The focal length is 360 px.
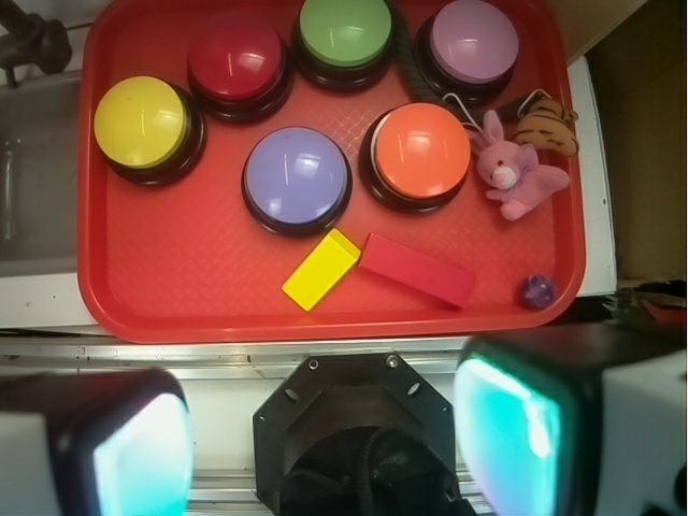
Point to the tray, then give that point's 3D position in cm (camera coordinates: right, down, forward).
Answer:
(195, 313), at (-10.6, 4.0, 28.3)

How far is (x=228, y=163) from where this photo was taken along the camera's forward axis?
28.8 centimetres

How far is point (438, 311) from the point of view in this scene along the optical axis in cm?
28.5

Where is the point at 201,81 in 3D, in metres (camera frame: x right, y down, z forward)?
(-0.096, -0.139, 0.264)

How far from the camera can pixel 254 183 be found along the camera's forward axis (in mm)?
257

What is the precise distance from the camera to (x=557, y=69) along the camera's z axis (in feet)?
0.95

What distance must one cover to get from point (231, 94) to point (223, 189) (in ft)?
0.24

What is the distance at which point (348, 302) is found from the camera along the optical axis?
0.29m

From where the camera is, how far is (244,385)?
27.8cm

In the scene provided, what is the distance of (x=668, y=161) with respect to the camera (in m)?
0.26

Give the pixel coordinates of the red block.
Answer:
(416, 270)

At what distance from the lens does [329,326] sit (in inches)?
10.73

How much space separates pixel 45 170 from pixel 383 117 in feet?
0.94

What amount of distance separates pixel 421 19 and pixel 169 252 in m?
0.29

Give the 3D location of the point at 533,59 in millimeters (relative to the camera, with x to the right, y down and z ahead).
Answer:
(185, -182, 300)

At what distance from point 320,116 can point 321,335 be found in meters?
0.18
